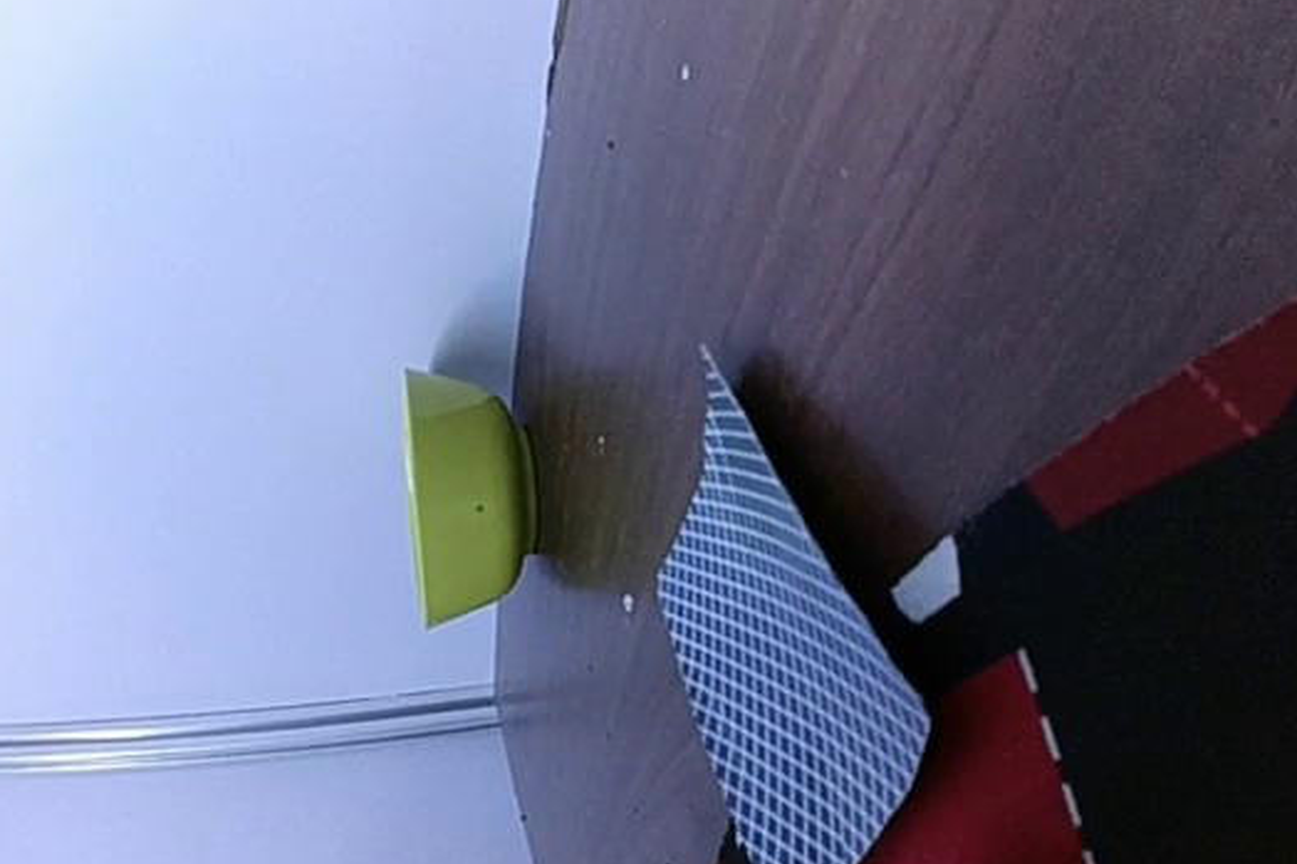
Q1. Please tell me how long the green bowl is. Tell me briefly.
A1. Measured end to end, the green bowl is approximately 0.092 m.

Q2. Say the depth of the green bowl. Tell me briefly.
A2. Looking through the camera, the green bowl is about 0.312 m away.

